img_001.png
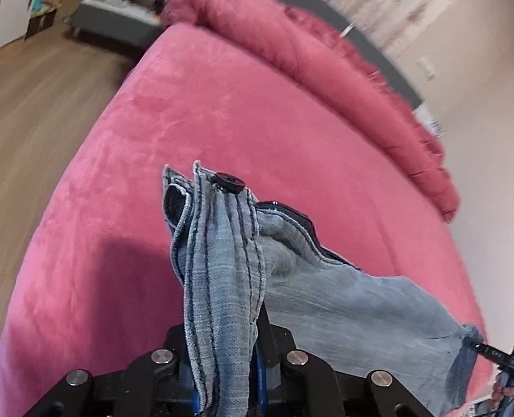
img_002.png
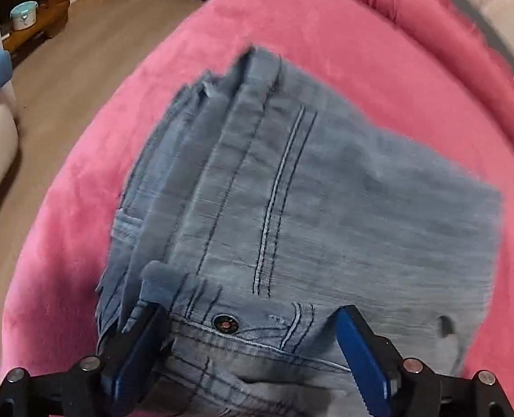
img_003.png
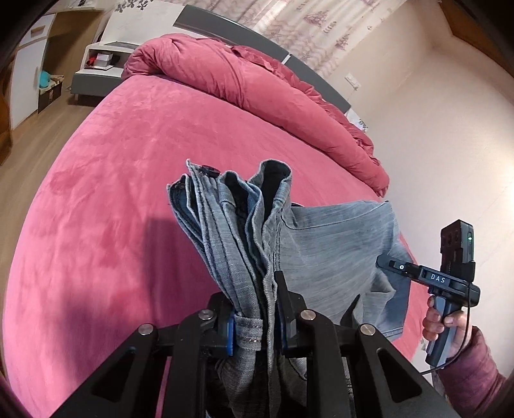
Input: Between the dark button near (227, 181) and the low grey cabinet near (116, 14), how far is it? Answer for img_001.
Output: 1514 millimeters
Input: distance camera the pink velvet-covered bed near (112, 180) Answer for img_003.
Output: 216 millimeters
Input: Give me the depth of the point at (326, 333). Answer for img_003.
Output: 63 millimeters
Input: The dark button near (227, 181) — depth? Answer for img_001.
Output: 127 millimeters
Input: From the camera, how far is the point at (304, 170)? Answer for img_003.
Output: 582 millimeters
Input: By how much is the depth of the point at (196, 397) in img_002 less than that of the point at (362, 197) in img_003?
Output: 778 millimeters
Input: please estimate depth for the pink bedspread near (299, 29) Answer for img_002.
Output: 356 millimeters
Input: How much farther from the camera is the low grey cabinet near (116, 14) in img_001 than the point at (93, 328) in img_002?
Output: 914 millimeters
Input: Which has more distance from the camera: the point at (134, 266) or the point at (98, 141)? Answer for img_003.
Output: the point at (98, 141)
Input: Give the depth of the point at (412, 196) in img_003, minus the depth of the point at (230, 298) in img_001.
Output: 1503 millimeters
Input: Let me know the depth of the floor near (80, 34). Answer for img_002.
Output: 824 millimeters
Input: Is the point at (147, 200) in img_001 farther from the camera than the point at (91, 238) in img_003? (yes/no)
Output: yes
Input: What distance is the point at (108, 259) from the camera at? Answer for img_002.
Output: 131 millimeters
